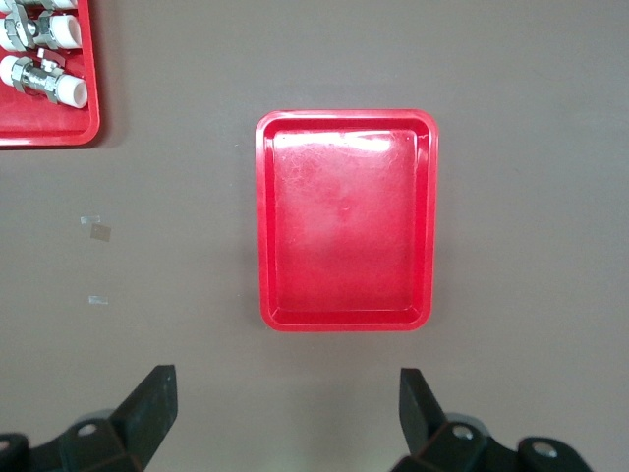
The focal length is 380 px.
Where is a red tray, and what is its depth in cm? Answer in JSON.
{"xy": [344, 220], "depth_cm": 59.4}
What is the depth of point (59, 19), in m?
0.506
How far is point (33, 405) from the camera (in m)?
0.646
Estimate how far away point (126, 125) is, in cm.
57.2
